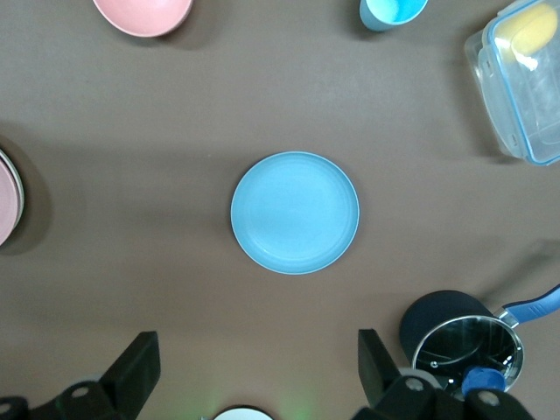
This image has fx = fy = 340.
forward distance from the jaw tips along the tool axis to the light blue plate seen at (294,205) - 0.38 metres.
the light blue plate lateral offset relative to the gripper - 0.03 metres to the right.
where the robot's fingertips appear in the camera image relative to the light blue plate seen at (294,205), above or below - Below.
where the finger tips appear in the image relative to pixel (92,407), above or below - Above.
